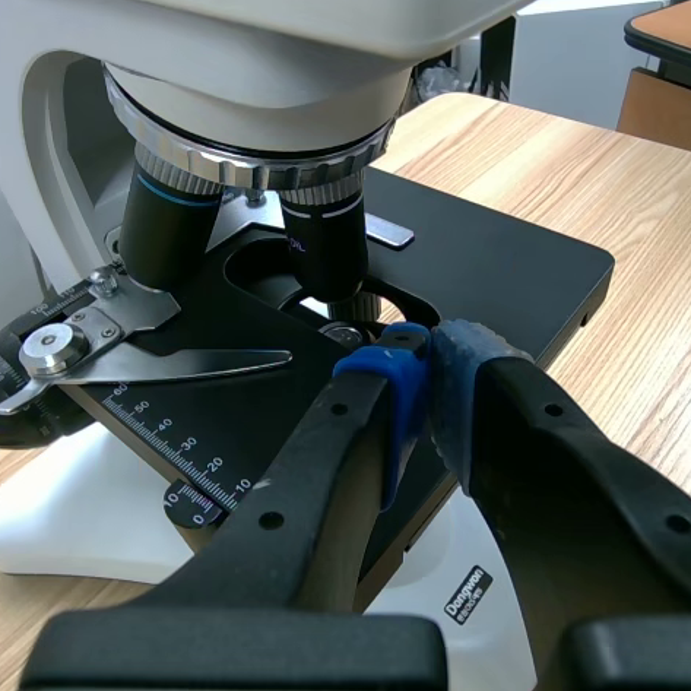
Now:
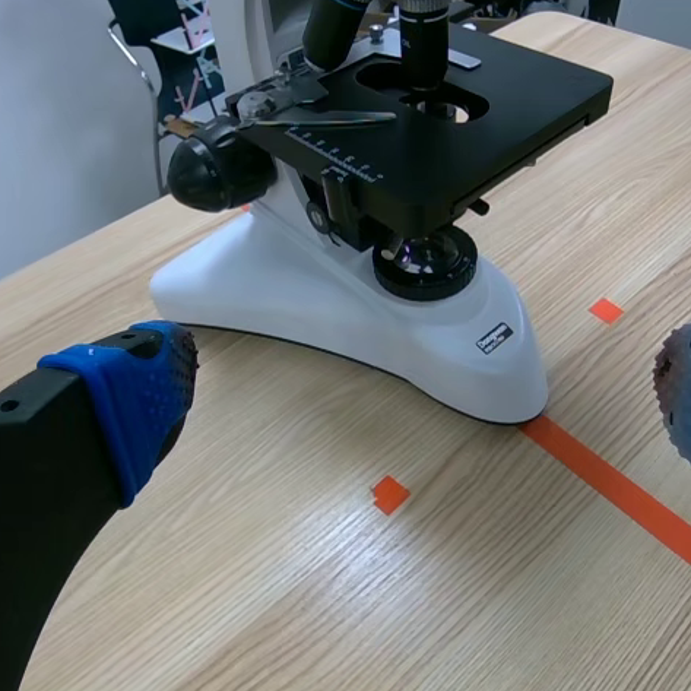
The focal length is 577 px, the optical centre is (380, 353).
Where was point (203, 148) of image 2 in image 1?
[6, 369]
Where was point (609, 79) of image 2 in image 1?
[607, 261]
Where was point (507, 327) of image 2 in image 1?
[483, 573]
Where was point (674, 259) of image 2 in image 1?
[654, 398]
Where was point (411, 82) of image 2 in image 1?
[308, 287]
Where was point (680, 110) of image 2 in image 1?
[616, 201]
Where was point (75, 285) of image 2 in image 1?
out of view
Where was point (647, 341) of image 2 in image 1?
hidden
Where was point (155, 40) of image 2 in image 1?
hidden
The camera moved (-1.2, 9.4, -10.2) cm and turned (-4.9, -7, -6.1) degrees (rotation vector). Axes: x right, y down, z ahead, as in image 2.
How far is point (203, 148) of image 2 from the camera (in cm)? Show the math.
Match in image 1: (6, 369)
Lens distortion: small
Without the rotation = (6, 369) rotated by (4.9, 7, 6.1) degrees = (101, 286)
Shift in y = 286 - 148 = 138 px
Pixels from centre = 286 - 353 = -67 px
Depth = (focal length × move down - pixels from centre × move ahead) / shift = (577 × 9.4 - (-67) × (-10.2)) / 138 = (5423.8 - 683.4) / 138 = 4740.4 / 138 = 34.4 cm
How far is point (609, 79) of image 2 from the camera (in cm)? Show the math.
Match in image 1: (607, 261)
Lens distortion: small
Without the rotation = (607, 261) rotated by (4.9, 7, 6.1) degrees = (710, 233)
Shift in y = 233 - 79 = 154 px
Pixels from centre = 233 - 353 = -120 px
Depth = (focal length × move down - pixels from centre × move ahead) / shift = (577 × 9.4 - (-120) × (-10.2)) / 154 = (5423.8 - 1224) / 154 = 4199.8 / 154 = 27.3 cm
